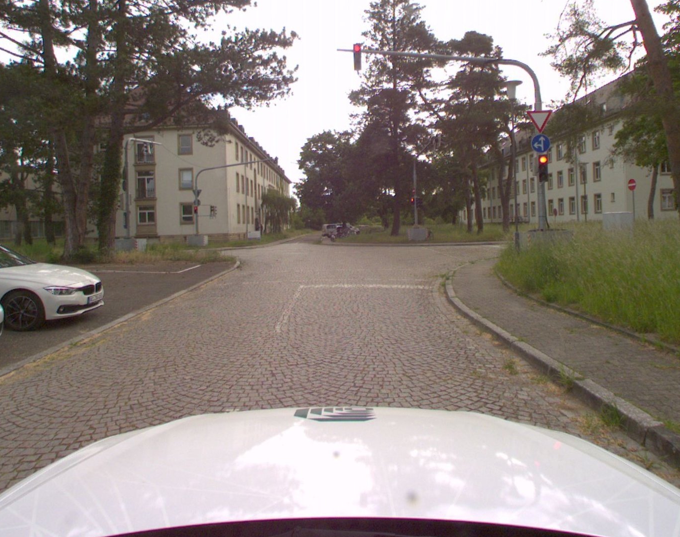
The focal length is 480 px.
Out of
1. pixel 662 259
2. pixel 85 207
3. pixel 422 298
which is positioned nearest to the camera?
pixel 662 259

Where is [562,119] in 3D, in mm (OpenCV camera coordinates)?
(8333, -5572, 18064)

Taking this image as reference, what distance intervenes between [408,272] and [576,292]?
772 cm

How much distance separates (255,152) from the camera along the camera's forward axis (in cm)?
6418

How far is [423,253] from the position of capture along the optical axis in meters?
25.0

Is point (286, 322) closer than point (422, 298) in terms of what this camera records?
Yes

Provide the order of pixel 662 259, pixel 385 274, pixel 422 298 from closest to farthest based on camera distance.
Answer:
pixel 662 259 < pixel 422 298 < pixel 385 274

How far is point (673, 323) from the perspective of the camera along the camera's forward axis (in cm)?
551

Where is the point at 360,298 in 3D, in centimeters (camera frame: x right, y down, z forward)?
(41, 60, 1026)

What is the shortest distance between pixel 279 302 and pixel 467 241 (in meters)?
28.0

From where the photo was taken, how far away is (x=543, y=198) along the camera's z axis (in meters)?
68.2

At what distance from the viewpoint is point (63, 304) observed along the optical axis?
7840mm

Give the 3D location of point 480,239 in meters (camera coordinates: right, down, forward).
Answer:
(10.17, -2.15, 35.71)

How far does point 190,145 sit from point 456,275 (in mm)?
47001

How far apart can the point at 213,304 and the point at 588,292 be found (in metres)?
6.89

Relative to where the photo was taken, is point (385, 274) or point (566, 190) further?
point (566, 190)

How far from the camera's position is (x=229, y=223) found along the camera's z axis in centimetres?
4861

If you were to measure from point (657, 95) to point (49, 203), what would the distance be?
43570 millimetres

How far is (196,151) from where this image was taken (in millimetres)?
47774

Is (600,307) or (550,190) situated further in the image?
(550,190)

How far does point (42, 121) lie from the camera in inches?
586

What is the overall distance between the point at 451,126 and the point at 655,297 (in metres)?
33.4

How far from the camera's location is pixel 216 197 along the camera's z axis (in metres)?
48.2
